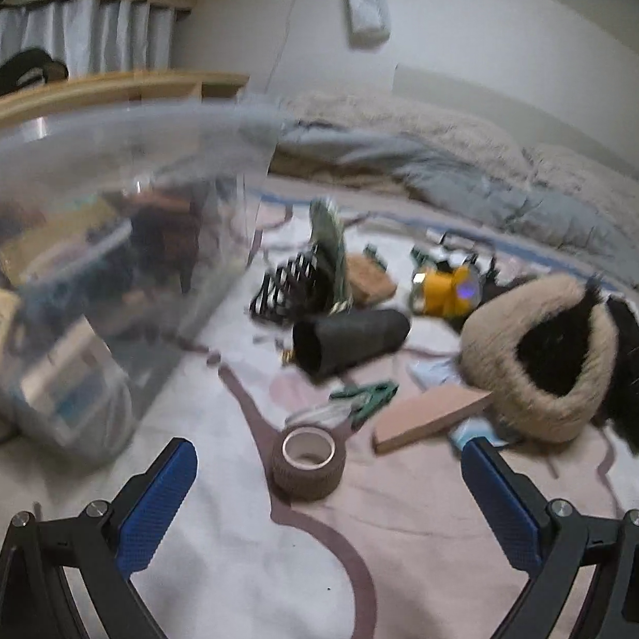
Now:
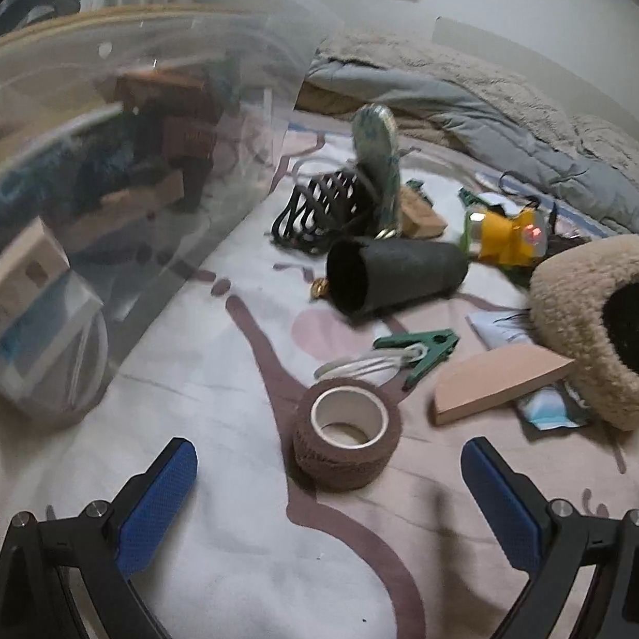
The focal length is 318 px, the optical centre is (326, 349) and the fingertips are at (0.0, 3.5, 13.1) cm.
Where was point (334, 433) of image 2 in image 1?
[299, 460]
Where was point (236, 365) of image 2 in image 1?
[229, 418]
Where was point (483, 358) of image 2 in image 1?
[415, 400]
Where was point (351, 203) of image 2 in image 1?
[311, 280]
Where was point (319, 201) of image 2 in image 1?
[285, 284]
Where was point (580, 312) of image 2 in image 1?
[495, 353]
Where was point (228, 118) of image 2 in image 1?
[210, 213]
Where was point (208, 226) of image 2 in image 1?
[199, 305]
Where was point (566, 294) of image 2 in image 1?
[485, 339]
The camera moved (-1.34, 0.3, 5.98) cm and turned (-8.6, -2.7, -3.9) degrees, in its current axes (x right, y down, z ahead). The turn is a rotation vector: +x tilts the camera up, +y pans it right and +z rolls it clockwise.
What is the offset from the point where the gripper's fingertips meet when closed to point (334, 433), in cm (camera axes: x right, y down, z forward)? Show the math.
Match in image 1: (299, 460)
Lens distortion: too large to triangulate
Depth ~ 13.8 cm
Right of the camera = (x - centre x) * depth / focal length = (334 - 326) * 13.8 / 318 = 0.3 cm
Down from the camera = (y - centre y) * depth / focal length = (433 - 349) * 13.8 / 318 = 3.6 cm
From the fingertips = (right, down, depth) - fingertips = (0.3, 3.6, 13.8) - (0.0, 3.5, 13.1) = (0.3, 0.1, 0.7) cm
Would closing now pinch that exact spot? maybe
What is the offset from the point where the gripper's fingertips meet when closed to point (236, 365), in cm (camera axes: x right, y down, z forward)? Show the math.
Match in image 1: (229, 418)
Lens distortion: small
Without the rotation = (229, 418) rotated by (8.6, 2.7, 3.9) degrees = (244, 363)
Disparity in x = 244 - 236 = 8 px, too small to triangulate
Depth ~ 15.4 cm
Right of the camera = (x - centre x) * depth / focal length = (236 - 326) * 15.4 / 318 = -4.4 cm
Down from the camera = (y - centre y) * depth / focal length = (365 - 349) * 15.4 / 318 = 0.8 cm
From the fingertips = (right, down, depth) - fingertips = (-4.4, 0.8, 15.4) - (0.0, 3.5, 13.1) = (-4.4, -2.7, 2.3) cm
Would closing now pinch that exact spot? no
